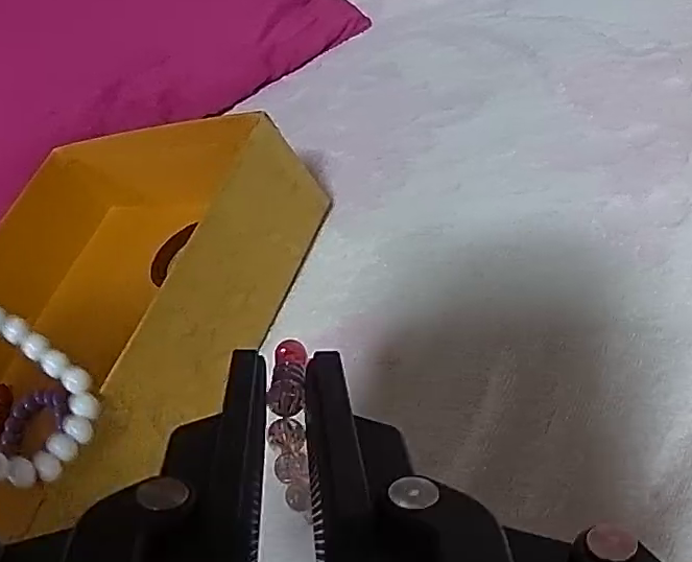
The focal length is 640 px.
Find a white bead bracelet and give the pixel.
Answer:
(17, 393)

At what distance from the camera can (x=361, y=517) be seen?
8.2 cm

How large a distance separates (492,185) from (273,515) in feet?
0.57

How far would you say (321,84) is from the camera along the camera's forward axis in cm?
43.4

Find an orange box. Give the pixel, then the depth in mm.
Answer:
(255, 237), 279 mm

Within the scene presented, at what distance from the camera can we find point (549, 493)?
0.631ft

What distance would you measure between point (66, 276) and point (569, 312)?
32.5 cm

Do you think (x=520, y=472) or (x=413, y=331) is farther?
(x=413, y=331)

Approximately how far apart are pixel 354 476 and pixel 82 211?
0.38 metres

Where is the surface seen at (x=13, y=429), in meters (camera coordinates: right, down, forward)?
(-0.182, 0.088, 0.319)

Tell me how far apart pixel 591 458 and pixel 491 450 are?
0.114ft

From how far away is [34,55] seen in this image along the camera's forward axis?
1.338 feet

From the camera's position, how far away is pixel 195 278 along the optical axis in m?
0.25

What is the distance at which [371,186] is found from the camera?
0.33 m

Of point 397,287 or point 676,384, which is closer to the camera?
point 676,384

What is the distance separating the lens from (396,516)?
0.262ft

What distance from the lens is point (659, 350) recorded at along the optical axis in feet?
0.68

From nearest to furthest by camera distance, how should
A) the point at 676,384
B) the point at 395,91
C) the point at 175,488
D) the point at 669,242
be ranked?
the point at 175,488, the point at 676,384, the point at 669,242, the point at 395,91

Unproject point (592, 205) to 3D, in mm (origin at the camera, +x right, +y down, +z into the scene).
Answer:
(106, -30, 259)
